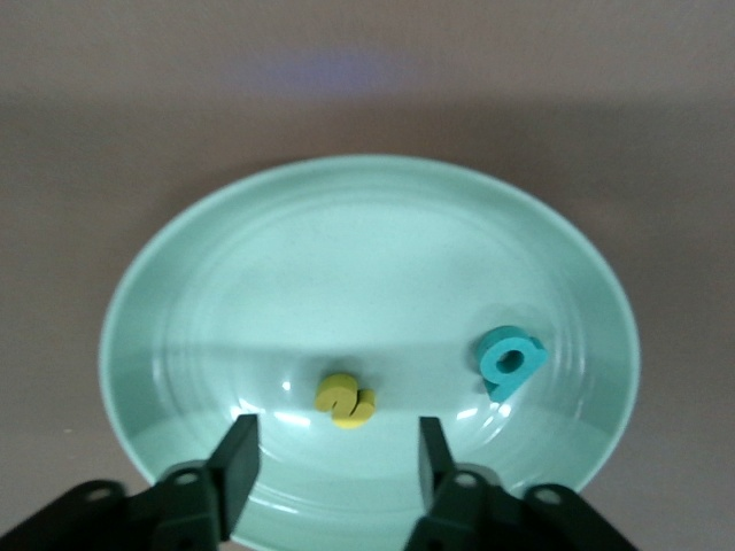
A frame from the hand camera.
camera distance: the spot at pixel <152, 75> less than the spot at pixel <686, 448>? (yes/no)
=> Yes.
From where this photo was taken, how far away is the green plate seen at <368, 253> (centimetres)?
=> The green plate seen at <368, 253> sits about 16.2 cm away.
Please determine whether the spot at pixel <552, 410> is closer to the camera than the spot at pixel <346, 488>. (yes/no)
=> Yes.
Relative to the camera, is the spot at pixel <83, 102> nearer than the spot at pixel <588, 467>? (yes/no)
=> Yes.
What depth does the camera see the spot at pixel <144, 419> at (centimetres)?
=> Maybe 17.8 cm.
